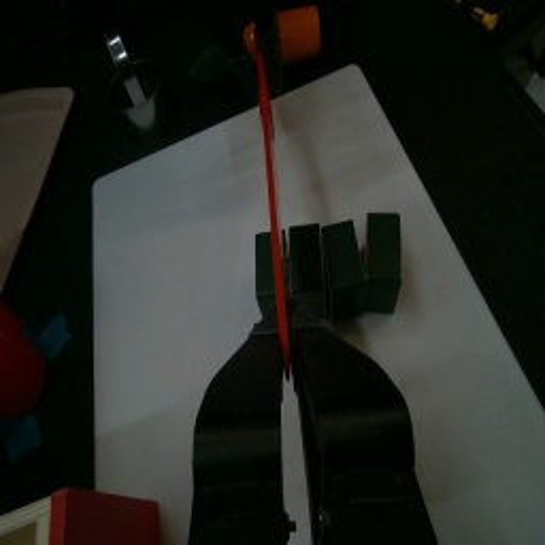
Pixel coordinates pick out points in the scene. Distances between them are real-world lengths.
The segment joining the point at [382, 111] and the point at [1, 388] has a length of 12.8 inches.
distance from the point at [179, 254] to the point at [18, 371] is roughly 4.9 inches
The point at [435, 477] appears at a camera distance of 7.3 inches.
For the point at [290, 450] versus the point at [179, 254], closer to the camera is the point at [290, 450].
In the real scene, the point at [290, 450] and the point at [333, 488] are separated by 5.3 inches, point to point.
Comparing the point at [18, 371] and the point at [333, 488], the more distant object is the point at [18, 371].
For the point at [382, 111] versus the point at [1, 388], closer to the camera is the point at [1, 388].
